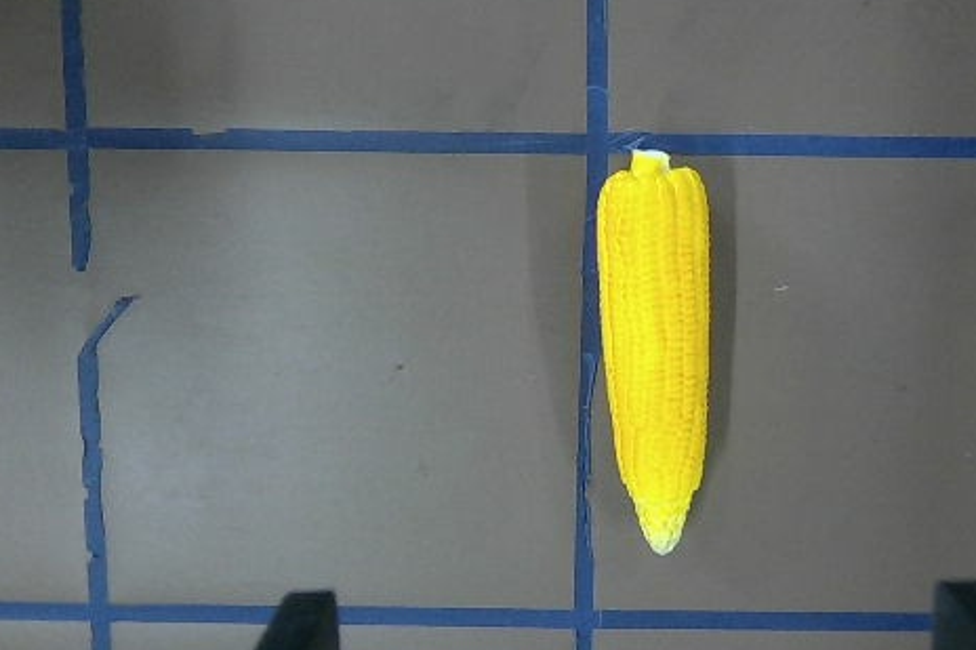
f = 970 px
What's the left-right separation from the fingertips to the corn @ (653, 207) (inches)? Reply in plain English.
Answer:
Seen from the wrist camera, the corn is offset from the fingertips by 1.1 inches right.
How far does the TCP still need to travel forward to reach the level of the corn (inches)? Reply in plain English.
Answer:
The gripper's remaining advance to be level with the corn is 10.4 inches.
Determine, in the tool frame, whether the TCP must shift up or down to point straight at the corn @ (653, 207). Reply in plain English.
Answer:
For pointing at the corn @ (653, 207), the required vertical shift in gripper coordinates is up.
